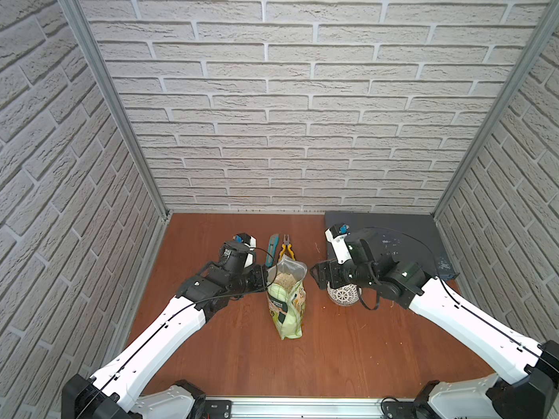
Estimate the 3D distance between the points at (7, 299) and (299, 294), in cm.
64.4
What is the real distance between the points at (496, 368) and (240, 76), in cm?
91.7
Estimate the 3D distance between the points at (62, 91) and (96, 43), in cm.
19.5
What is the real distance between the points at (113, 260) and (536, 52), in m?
1.35
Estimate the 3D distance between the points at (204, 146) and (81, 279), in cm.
57.4
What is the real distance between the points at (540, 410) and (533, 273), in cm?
52.1
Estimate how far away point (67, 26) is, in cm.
72.0
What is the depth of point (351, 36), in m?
0.77
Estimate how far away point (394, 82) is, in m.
0.86
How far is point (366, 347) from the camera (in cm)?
87.6
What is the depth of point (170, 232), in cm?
117.2
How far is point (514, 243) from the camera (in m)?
0.85
